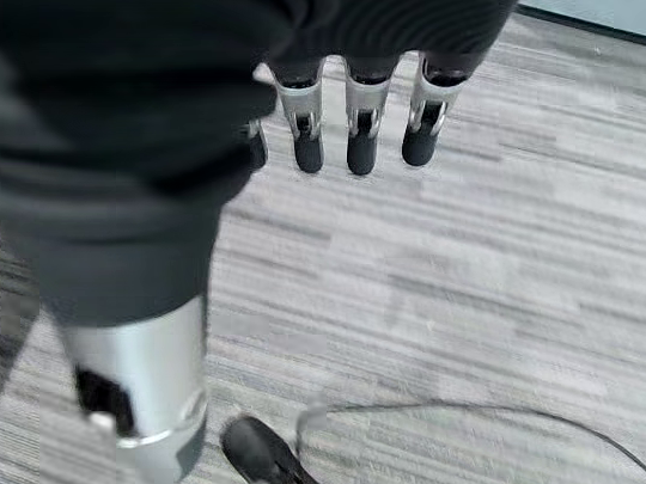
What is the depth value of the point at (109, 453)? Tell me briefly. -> Seen from the camera, the point at (109, 453) lies at a depth of 53.0 cm.
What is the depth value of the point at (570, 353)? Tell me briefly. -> Seen from the camera, the point at (570, 353) lies at a depth of 56.8 cm.
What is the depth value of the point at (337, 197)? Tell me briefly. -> Seen from the camera, the point at (337, 197) lies at a depth of 65.2 cm.
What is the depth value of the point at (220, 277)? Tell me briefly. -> Seen from the camera, the point at (220, 277) lies at a depth of 60.6 cm.
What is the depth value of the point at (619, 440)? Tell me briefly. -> Seen from the camera, the point at (619, 440) lies at a depth of 52.8 cm.
